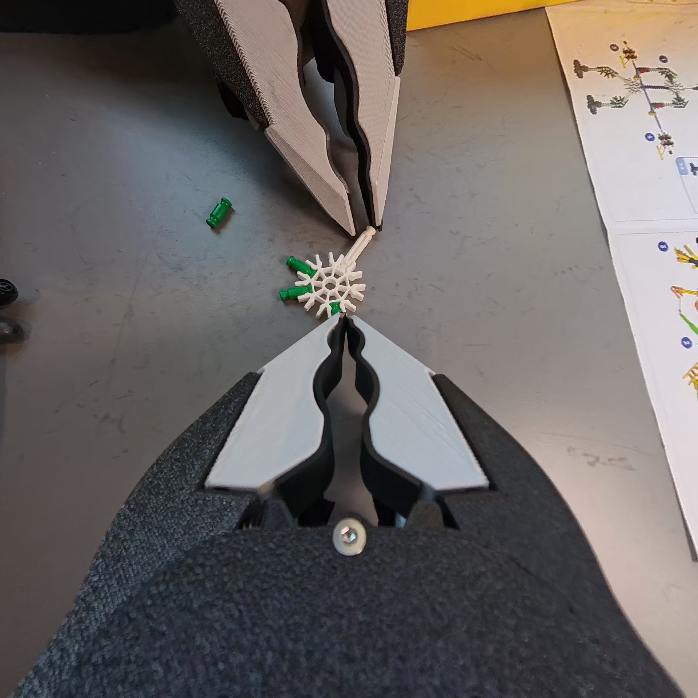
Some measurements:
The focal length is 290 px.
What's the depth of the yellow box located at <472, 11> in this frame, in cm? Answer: 20.6 cm.
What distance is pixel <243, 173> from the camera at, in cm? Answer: 17.6 cm.
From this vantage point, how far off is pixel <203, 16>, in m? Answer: 0.108 m.
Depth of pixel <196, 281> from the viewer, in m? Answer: 0.160 m.
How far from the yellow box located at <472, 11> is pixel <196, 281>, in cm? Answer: 26.6 cm.
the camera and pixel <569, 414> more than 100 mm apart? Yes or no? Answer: Yes.
